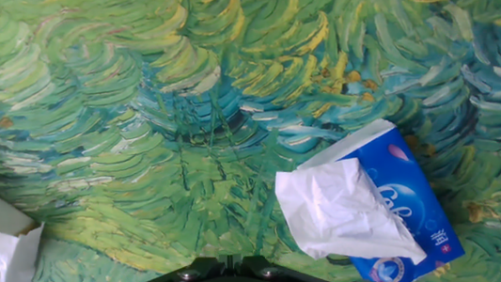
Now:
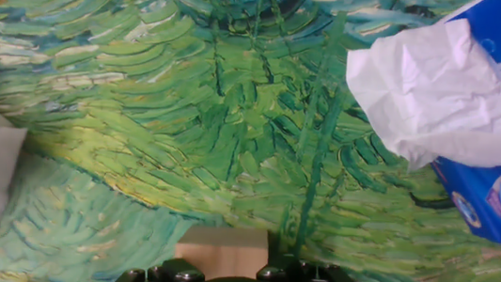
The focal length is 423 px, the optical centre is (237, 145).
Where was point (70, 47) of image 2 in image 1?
[69, 159]
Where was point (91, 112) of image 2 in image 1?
[90, 206]
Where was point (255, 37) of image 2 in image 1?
[210, 147]
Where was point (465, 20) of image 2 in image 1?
[356, 158]
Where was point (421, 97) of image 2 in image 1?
[325, 210]
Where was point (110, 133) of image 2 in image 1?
[106, 221]
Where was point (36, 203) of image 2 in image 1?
[57, 272]
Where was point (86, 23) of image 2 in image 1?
[78, 140]
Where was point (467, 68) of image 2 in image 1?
[355, 193]
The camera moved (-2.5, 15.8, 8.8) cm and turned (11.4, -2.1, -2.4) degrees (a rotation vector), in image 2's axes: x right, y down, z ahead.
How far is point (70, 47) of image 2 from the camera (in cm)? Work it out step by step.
Same point in image 1: (69, 159)
Lens distortion: small
Corrected for the turn = (69, 159) rotated by (-11.4, 2.1, 2.4) degrees = (81, 237)
Disparity in y = 237 - 47 = 190 px
Pixels from centre = 237 - 145 = 92 px
Depth = (focal length · move down - pixels from centre · move ahead) / disparity = (423 · 15.8 - 92 · 8.8) / 190 = (6683.4 - 809.6) / 190 = 5873.8 / 190 = 30.9 cm
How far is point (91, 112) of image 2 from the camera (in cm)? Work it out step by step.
Same point in image 1: (90, 206)
Lens distortion: small
Corrected for the turn = (90, 206) rotated by (-11.4, 2.1, 2.4) degrees = (96, 288)
Disparity in y = 288 - 112 = 176 px
Pixels from centre = 288 - 145 = 143 px
Depth = (focal length · move down - pixels from centre · move ahead) / disparity = (423 · 15.8 - 143 · 8.8) / 176 = (6683.4 - 1258.4) / 176 = 5425 / 176 = 30.8 cm
